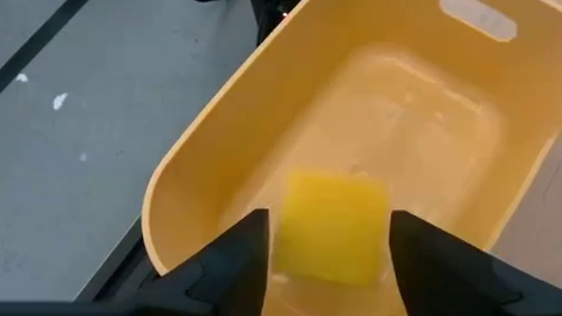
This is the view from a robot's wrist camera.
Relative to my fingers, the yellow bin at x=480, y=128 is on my right.
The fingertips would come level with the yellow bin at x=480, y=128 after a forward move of 2.9 inches.
